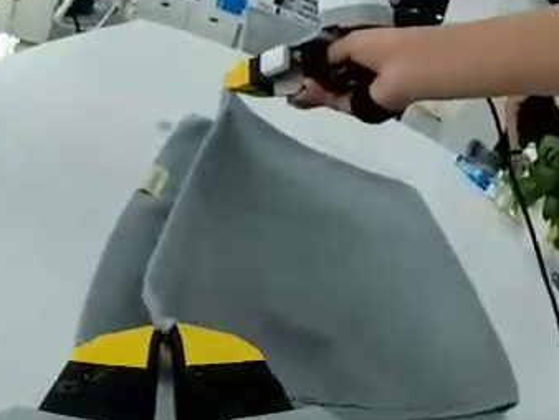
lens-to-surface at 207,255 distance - 22 cm.
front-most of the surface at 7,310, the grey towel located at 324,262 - The surface at 7,310.
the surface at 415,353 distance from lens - 24 cm.
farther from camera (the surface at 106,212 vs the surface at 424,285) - The surface at 424,285.
